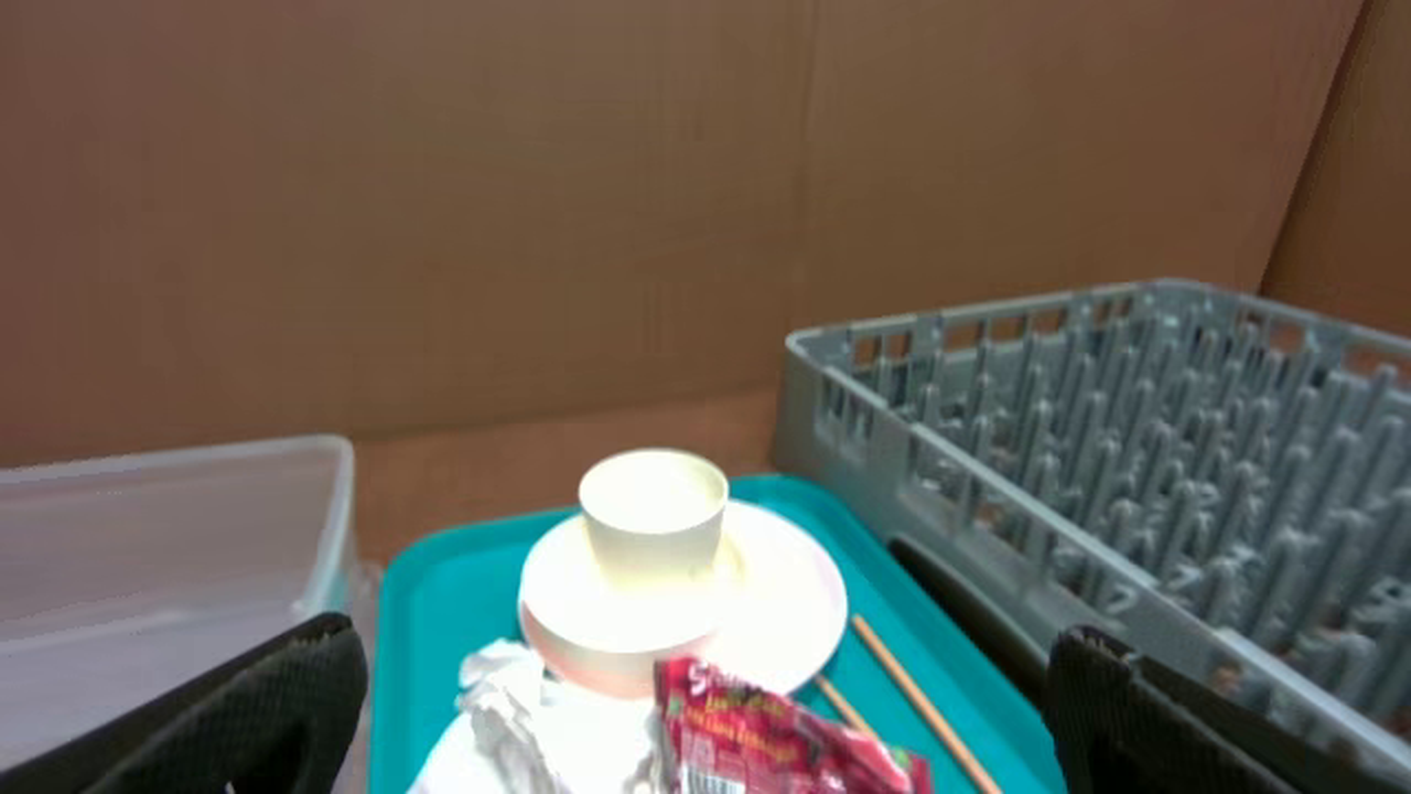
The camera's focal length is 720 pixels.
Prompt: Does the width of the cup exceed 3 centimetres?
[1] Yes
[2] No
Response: 1

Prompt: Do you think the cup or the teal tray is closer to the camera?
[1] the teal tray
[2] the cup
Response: 2

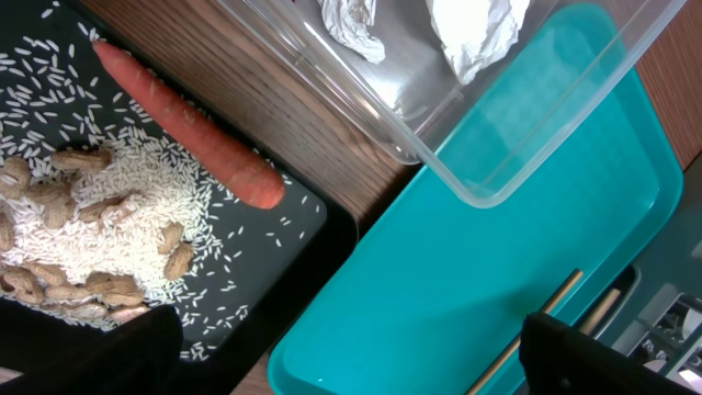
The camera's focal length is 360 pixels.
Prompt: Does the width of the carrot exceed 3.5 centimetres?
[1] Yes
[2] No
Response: 2

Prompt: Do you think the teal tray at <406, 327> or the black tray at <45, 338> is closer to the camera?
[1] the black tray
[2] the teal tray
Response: 1

